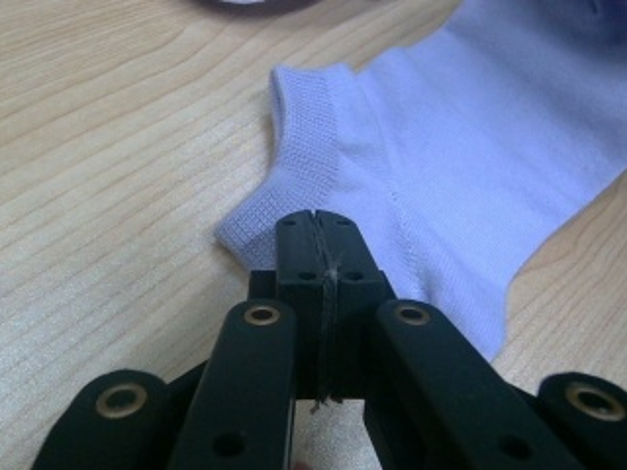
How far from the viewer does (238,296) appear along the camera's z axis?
0.348 ft

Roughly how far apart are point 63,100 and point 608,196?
0.18 m

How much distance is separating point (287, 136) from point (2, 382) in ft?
0.29

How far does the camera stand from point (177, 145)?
0.407 ft

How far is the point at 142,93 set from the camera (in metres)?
0.13

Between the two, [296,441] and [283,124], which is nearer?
[296,441]

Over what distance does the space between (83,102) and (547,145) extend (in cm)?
14.9

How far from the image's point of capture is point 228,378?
0.06 metres

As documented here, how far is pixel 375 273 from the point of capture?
7.9 centimetres

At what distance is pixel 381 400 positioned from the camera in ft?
0.24

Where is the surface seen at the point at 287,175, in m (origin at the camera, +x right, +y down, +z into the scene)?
(-0.007, -0.015, 0.109)

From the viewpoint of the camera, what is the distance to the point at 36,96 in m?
0.12

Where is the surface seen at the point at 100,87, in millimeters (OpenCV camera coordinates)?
(-67, -47, 128)

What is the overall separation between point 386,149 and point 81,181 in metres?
0.09

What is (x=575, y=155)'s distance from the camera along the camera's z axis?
0.15 metres

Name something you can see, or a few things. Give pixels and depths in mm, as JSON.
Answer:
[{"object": "fabric", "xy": [467, 147], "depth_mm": 138}]

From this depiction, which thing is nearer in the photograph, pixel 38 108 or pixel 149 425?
pixel 149 425

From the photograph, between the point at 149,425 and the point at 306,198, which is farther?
the point at 306,198
